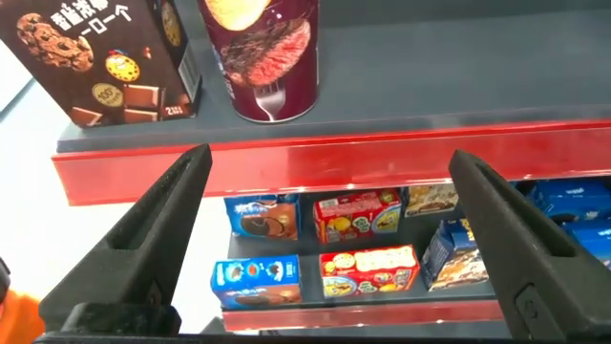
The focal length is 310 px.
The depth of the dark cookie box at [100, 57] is eighteen centimetres.
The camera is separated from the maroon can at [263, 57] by eighteen centimetres.
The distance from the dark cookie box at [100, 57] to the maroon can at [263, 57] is ten centimetres.
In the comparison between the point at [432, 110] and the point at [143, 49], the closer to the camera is the point at [143, 49].
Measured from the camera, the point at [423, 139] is twenty-one centimetres away.
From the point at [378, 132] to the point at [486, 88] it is nine centimetres.
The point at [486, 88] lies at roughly twenty-three centimetres from the camera.
